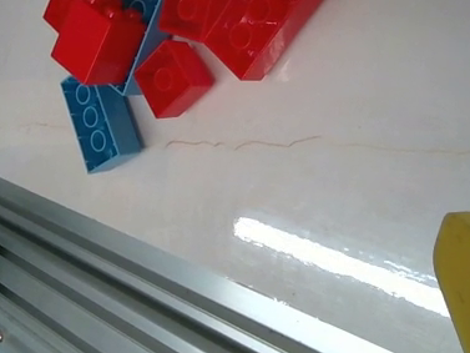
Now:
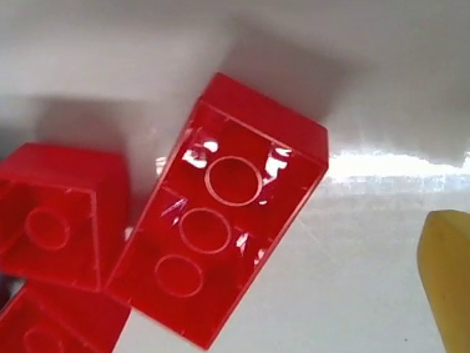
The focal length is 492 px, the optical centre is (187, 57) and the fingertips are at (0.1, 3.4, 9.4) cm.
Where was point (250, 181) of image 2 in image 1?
out of view
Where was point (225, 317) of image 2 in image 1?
[255, 58]
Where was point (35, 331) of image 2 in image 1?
[163, 70]
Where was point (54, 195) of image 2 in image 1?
out of view
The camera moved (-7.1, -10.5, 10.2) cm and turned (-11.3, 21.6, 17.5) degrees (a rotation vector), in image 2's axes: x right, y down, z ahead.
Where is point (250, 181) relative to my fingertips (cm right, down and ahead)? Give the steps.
Same point in image 1: out of view, so can't triangulate
Depth: about 11.0 cm
Right of the camera = (x - centre x) * depth / focal length = (250 - 187) * 11.0 / 492 = 1.4 cm
Down from the camera = (y - centre y) * depth / focal length = (181 - 57) * 11.0 / 492 = 2.8 cm
From the fingertips = (right, down, depth) - fingertips = (1.4, 2.8, 11.0) - (0.1, 3.4, 9.4) = (1.3, -0.6, 1.6) cm
Between the fingers? no
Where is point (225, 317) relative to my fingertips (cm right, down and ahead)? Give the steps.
Same point in image 1: (255, 58)
Lens distortion: small
Without the rotation = (255, 58) rotated by (11.3, -21.6, -17.5) degrees = (50, -33)
Disparity in y = -33 - 317 = -350 px
Pixels from centre = -33 - 57 = -90 px
Depth = (focal length * move down - pixels from centre * move ahead) / disparity = (492 * (-10.5) - (-90) * 10.2) / (-350) = (-5166 - (-918)) / (-350) = -4248 / (-350) = 12.1 cm
Right of the camera = (x - centre x) * depth / focal length = (225 - 187) * 12.1 / 492 = 0.9 cm
Down from the camera = (y - centre y) * depth / focal length = (317 - 57) * 12.1 / 492 = 6.4 cm
From the fingertips = (right, down, depth) - fingertips = (0.9, 6.4, 12.1) - (0.1, 3.4, 9.4) = (0.8, 3.0, 2.7) cm
Between the fingers? no
